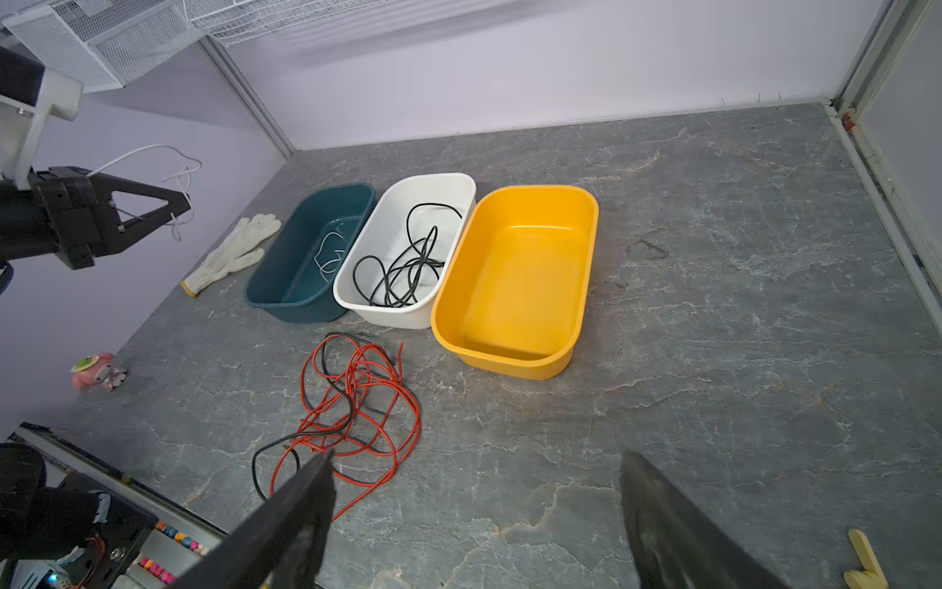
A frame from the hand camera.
What's the approach distance from the fingertips to the yellow bin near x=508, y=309? Reply in plain English.
Answer: The along-axis distance from the fingertips to the yellow bin works out to 302 mm.
Measure the sideways offset of the yellow bin from the jaws. Reply in plain English.
Answer: Measured sideways from the fingers, the position of the yellow bin is 46 mm to the right.
